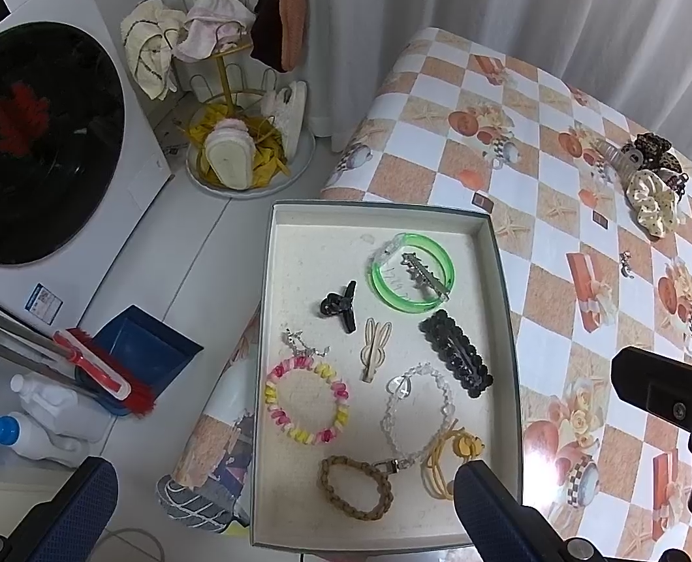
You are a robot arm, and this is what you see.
How much farther from the camera is the point at (559, 75) than the point at (482, 534)?
Compared with the point at (482, 534), the point at (559, 75) is farther from the lens by 67.0 cm.

What's the 3D distance the point at (589, 446) to the point at (559, 75)?
The distance from the point at (589, 446) to the point at (559, 75) is 80.9 cm.

What's the camera depth reading for the point at (166, 281)?
The picture puts the point at (166, 281) at a depth of 98.4 cm.

The point at (166, 281) from the point at (469, 322), distance?
The 3D distance between the point at (166, 281) and the point at (469, 322) comes to 85.3 cm.

the depth at the point at (235, 320)?
The distance from the camera to the point at (235, 320) comes out to 95.4 cm.

camera to the point at (469, 322) distance pls
The depth of the point at (469, 322) is 36.1 cm.

